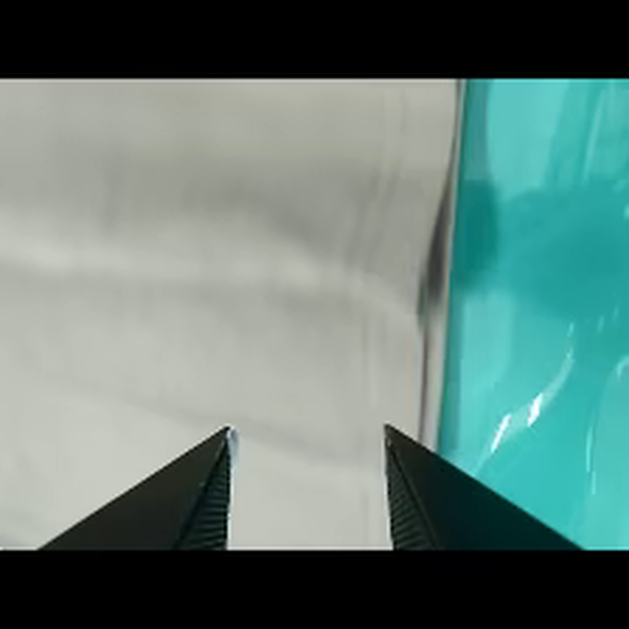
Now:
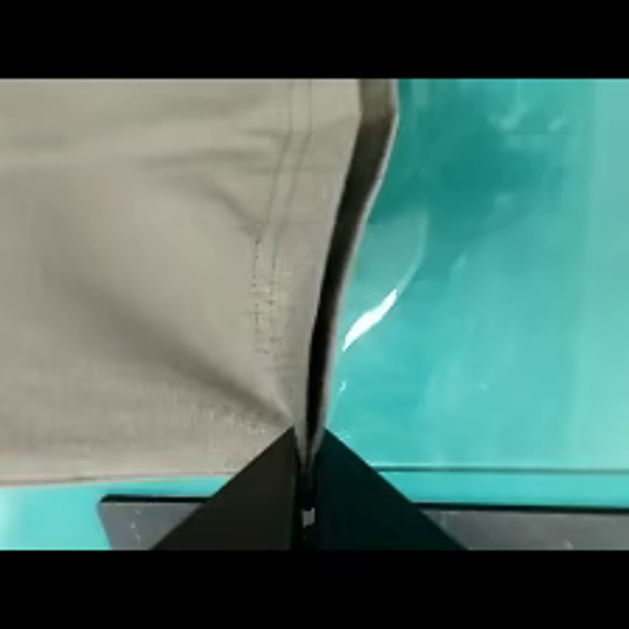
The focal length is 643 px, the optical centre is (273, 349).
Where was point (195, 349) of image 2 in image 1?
out of view
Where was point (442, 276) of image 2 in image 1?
out of view
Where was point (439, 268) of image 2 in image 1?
out of view
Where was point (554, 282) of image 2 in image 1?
out of view
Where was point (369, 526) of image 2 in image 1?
on the gripper
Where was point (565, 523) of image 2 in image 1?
out of view
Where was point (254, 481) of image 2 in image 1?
on the gripper
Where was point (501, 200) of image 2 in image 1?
out of view
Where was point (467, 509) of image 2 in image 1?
out of view
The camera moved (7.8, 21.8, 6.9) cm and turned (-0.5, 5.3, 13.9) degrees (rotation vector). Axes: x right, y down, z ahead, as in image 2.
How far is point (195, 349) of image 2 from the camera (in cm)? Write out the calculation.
Same point in image 1: out of view, so can't triangulate
Depth ≈ 30.6 cm
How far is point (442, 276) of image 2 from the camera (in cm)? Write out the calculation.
Same point in image 1: out of view, so can't triangulate
Depth ≈ 27.7 cm
